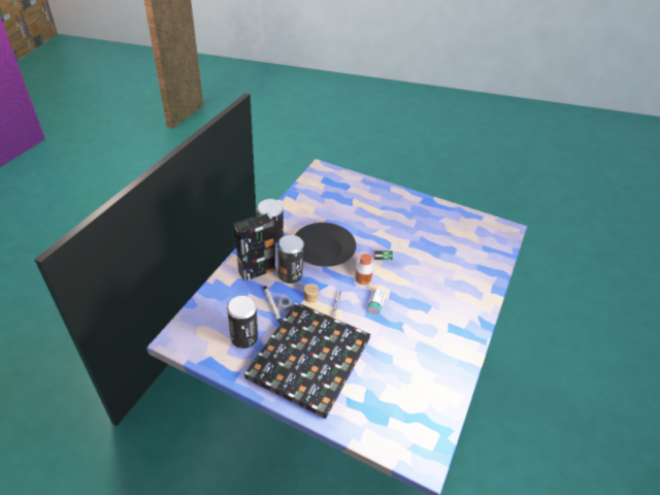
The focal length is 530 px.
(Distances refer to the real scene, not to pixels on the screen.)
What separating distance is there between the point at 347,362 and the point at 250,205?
102.2 cm

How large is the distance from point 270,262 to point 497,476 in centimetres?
100.3

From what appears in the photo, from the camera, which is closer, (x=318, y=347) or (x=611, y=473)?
(x=318, y=347)

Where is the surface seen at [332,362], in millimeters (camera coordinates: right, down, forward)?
(6, 262, 1205)

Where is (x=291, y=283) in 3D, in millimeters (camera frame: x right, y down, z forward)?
(-102, 94, 1391)

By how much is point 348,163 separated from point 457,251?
143.7 cm

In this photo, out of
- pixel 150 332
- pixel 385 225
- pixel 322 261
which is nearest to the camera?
pixel 322 261

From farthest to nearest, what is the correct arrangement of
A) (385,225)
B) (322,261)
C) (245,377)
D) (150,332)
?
(150,332) → (385,225) → (322,261) → (245,377)

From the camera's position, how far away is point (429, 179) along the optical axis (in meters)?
2.791

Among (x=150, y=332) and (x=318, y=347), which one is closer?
(x=318, y=347)

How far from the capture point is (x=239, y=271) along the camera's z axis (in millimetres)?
1401

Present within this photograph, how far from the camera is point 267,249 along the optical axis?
1.357 meters

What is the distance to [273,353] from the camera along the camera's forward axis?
121.3 cm

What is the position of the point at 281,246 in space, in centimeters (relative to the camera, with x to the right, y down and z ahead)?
(-12.3, -0.1, 132.1)

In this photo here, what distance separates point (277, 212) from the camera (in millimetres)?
1434

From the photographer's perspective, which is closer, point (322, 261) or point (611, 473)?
point (322, 261)

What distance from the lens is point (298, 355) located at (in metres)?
1.213

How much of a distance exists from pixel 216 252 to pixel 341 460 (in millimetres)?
843

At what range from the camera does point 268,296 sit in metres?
1.348

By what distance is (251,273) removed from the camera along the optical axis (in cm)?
138.5

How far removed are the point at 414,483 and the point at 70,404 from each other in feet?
4.149

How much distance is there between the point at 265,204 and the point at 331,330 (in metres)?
0.410

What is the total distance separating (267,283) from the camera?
1.395 meters
